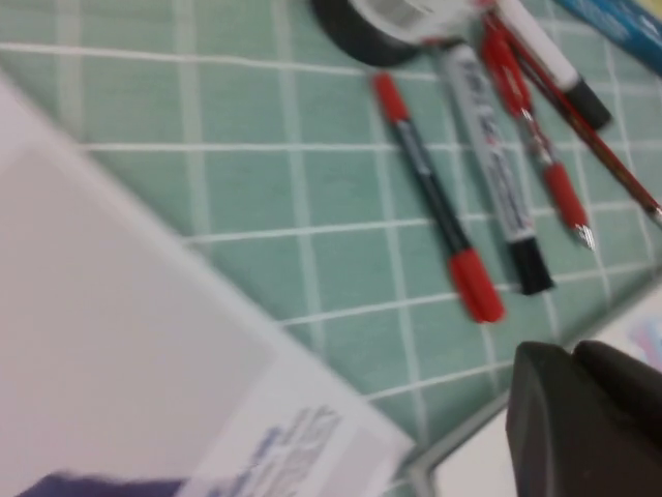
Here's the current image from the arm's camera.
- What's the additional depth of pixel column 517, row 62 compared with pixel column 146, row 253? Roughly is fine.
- 121 mm.
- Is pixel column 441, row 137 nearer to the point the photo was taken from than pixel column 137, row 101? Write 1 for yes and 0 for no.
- 0
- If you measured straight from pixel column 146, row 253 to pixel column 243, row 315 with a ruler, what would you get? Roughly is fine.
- 45 mm.
